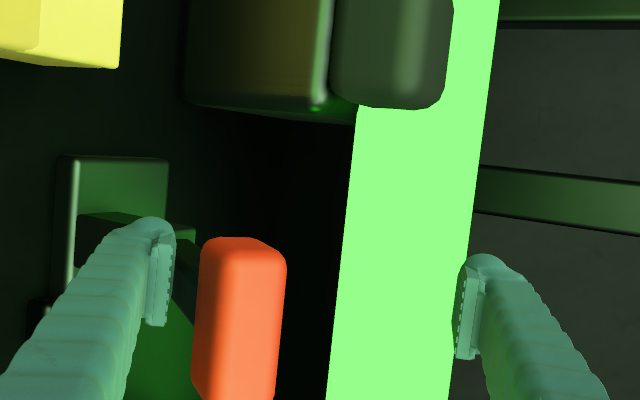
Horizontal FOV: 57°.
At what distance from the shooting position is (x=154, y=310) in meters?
0.263

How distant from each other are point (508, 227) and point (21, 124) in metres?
1.730

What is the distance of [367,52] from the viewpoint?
1.259 ft

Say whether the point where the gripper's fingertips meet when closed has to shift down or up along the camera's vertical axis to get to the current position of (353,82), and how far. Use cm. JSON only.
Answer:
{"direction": "up", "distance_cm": 12.0}

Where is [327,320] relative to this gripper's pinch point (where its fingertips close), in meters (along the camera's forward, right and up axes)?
(0.496, 0.013, -0.120)

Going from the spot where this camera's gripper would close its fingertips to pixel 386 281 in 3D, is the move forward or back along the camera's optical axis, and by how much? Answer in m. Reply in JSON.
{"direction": "forward", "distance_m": 0.139}

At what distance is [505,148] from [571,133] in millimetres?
199

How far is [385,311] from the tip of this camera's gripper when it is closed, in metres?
0.155

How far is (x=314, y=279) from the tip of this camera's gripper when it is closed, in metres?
0.450

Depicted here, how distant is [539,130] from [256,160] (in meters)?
1.466

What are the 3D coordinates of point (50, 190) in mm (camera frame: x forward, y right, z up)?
(393, -179, 6)

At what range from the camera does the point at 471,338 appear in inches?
10.44

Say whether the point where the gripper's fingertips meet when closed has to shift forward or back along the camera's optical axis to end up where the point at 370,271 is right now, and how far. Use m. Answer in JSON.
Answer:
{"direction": "forward", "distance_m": 0.144}

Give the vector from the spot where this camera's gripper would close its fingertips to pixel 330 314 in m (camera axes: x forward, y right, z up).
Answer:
(0.502, 0.017, -0.113)

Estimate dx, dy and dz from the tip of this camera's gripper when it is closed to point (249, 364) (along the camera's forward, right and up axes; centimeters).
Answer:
(-6.1, -2.6, -2.4)

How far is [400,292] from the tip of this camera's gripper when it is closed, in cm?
15.2

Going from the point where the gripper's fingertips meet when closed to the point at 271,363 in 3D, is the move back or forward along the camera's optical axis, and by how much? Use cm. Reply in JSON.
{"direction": "back", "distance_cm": 5.6}

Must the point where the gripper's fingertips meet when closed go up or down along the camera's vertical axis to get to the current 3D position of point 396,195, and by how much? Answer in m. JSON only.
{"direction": "up", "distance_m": 0.045}

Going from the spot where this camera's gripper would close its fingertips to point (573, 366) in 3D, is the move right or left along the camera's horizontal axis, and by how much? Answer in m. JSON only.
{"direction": "right", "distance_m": 0.074}

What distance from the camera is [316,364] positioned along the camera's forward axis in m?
0.785
